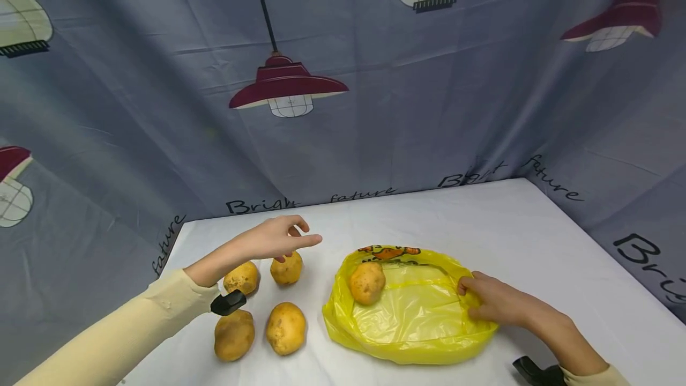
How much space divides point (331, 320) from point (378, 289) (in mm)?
107

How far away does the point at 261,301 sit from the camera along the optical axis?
53.3cm

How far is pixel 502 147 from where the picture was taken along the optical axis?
0.640m

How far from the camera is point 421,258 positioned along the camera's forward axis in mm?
531

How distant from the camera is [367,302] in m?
0.486

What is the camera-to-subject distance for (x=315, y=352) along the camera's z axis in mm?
456

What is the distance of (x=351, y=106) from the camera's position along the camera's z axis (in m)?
0.470

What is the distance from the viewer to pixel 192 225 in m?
0.715

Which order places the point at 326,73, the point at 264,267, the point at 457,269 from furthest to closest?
the point at 264,267 → the point at 457,269 → the point at 326,73

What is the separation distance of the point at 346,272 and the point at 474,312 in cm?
23.7

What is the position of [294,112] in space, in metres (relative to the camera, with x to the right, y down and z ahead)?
(-0.075, -0.166, 0.469)

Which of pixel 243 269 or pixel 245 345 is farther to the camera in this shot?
pixel 243 269

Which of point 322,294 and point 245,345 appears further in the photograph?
point 322,294

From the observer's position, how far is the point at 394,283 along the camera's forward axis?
0.534m

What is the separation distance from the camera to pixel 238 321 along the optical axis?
46.2cm

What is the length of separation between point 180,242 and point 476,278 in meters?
0.700

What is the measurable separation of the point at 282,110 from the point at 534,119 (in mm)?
577

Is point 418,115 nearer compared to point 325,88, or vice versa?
point 325,88

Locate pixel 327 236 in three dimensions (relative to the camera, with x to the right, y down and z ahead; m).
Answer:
(-0.019, 0.124, 0.645)

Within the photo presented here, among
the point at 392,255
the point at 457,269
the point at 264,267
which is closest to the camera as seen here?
the point at 457,269

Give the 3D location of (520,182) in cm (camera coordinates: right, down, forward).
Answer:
(53.0, -3.2, 72.8)

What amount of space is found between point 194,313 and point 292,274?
24.1cm

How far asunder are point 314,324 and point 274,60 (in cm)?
52.4
